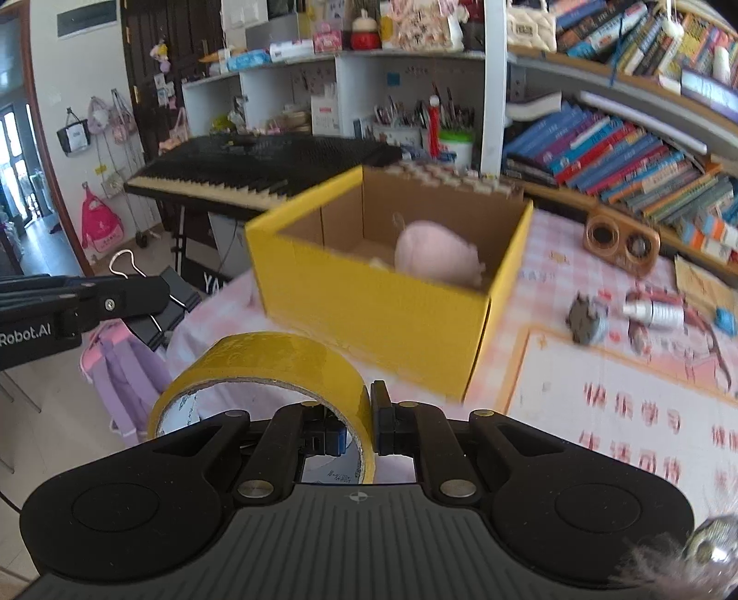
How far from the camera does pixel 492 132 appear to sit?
23.16 inches

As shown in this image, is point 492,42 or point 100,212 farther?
point 100,212

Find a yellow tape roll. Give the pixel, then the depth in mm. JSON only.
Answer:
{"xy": [263, 360], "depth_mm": 103}

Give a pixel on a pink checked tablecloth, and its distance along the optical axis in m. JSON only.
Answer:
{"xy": [554, 286], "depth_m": 0.419}

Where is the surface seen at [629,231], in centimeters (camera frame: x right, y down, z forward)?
(43.2, -11.9, 40.6)

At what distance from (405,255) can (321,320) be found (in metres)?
0.116

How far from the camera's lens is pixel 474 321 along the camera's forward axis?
0.232 meters

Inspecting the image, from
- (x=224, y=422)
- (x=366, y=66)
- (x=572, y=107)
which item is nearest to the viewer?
(x=224, y=422)

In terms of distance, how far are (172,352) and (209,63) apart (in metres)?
1.284

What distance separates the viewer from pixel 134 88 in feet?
5.379

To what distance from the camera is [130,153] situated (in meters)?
1.890

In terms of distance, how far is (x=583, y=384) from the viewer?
29.2 cm

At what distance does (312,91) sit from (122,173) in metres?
1.719

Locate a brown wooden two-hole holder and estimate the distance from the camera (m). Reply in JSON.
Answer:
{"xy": [621, 243], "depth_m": 0.424}

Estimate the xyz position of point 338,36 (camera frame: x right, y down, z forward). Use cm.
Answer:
(-4.4, -69.6, 68.8)

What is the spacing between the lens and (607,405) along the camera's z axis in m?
0.268

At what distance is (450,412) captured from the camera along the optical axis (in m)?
0.286

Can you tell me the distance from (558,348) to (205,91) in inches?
59.20

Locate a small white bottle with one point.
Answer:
[653,314]

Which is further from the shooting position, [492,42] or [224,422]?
[492,42]

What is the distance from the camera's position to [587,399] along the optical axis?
27.8 cm
